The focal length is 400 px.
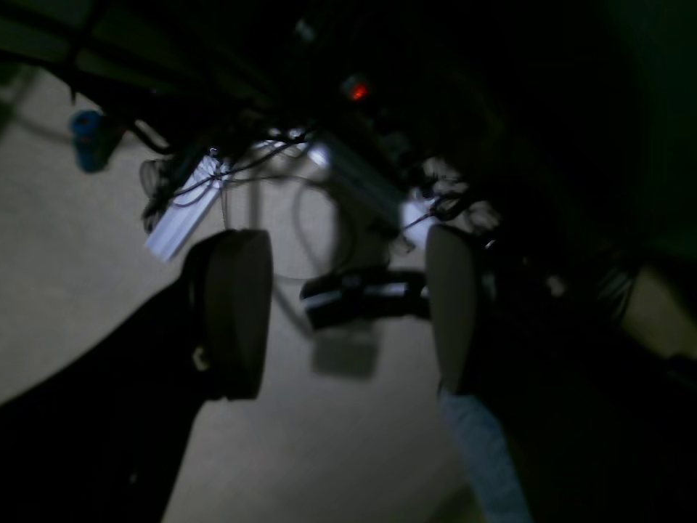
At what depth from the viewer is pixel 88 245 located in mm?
479

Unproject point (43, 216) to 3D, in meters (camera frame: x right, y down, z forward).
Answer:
(-0.362, -0.054, 0.465)

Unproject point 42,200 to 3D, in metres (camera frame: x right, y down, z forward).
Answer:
(-0.359, -0.072, 0.460)

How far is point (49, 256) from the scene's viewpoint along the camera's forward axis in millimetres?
476

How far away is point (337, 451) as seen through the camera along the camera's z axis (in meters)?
0.591

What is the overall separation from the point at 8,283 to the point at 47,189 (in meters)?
0.134

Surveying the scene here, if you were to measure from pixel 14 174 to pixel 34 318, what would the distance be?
182mm

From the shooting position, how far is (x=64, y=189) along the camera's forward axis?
45.9 centimetres

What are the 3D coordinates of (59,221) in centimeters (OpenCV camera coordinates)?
(-34.4, -4.8, 46.8)

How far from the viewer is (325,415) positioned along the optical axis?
567 mm

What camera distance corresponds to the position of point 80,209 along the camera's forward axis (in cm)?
46.6

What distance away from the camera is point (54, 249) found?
475mm

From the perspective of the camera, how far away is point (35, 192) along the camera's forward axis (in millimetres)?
457

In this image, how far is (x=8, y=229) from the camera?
46.4 centimetres
